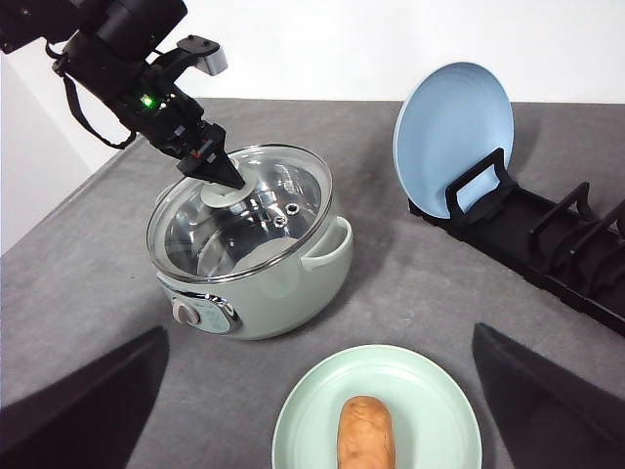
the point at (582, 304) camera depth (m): 0.48
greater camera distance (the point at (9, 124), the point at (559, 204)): point at (9, 124)
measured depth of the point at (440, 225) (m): 0.62
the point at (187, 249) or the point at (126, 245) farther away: point at (126, 245)
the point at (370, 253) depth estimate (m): 0.62
